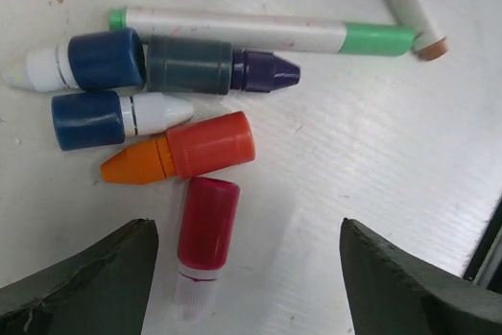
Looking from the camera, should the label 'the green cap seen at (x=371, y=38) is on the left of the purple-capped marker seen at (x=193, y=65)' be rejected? yes
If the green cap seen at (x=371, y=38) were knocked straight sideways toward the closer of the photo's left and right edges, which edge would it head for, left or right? right
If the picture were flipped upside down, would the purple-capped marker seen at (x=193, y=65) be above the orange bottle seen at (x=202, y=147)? no
